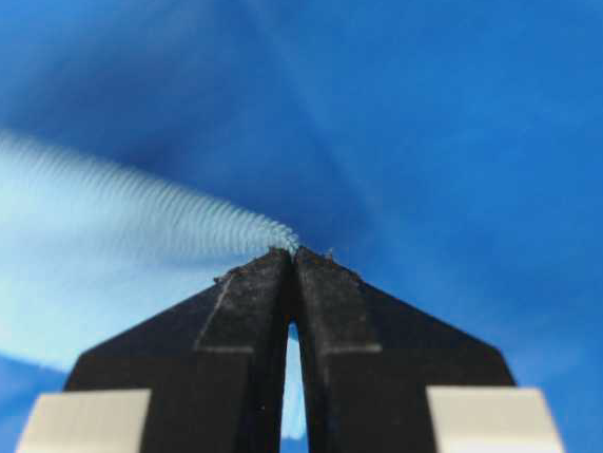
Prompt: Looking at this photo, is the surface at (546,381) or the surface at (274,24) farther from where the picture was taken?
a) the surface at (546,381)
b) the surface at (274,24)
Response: b

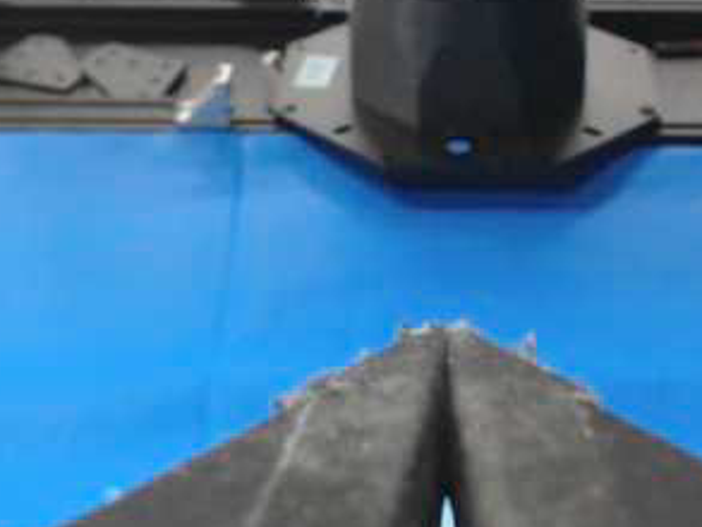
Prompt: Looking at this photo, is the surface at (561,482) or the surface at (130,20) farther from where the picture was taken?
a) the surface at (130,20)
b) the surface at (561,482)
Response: a

